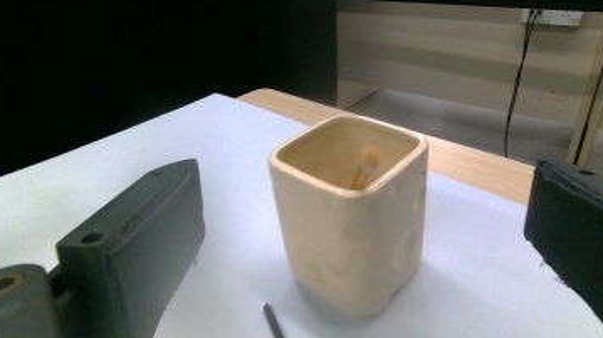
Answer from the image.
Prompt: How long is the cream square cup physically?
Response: 0.136 m

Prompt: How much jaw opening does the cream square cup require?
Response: 0.096 m

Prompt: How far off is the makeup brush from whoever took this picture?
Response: 0.271 m

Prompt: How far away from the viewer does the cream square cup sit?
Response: 0.200 m

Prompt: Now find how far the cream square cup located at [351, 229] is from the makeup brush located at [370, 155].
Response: 0.083 m

